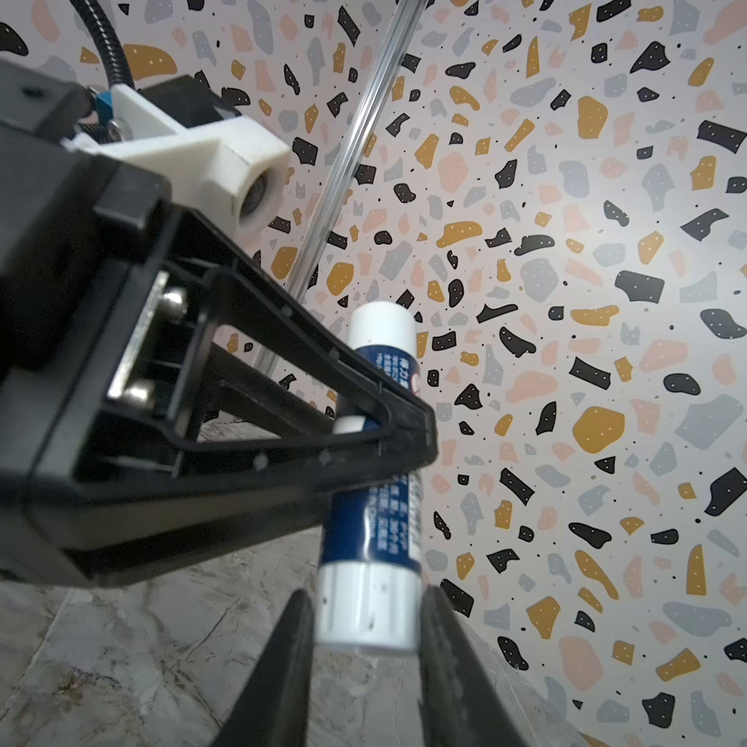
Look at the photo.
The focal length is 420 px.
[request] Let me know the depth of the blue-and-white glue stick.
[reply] roughly 9.1 cm
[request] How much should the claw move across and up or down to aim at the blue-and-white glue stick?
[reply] 0.2 cm right; 0.9 cm up
